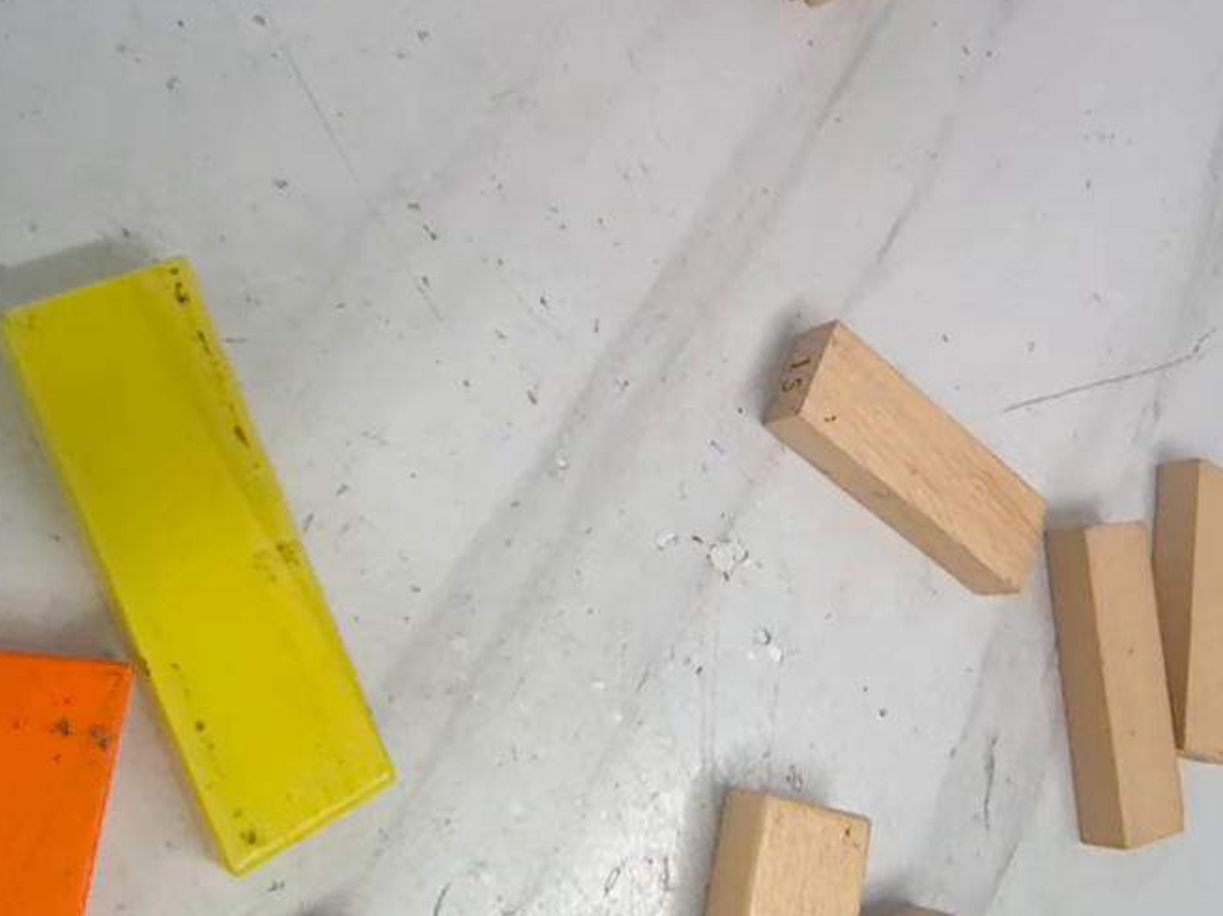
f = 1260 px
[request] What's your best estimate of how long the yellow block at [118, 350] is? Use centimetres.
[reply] 8.8
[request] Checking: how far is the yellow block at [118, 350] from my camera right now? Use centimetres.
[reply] 19.7
